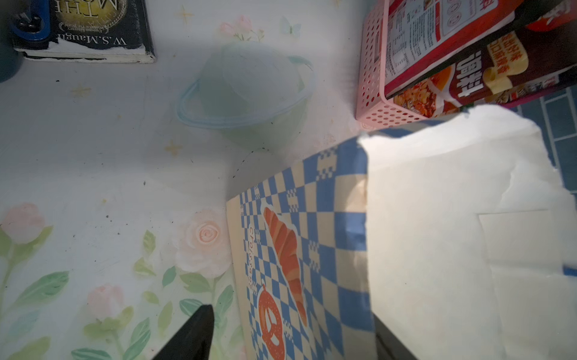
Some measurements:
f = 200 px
Prompt: Please estimate how far the book @ (x=101, y=30) lies ahead of the gripper tips along its pointing axis. I need it in metres. Return JSON.
Response: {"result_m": 0.278}

Prompt: Find the gripper-frame vertical offset from the pointing axis to the book @ (x=101, y=30). I need it in metres. Return JSON. Positive means up.
Response: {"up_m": 0.150}

Prompt: Which side would I find the book @ (x=101, y=30) on relative to my fingers, left or right? Return JSON.
Response: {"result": "left"}

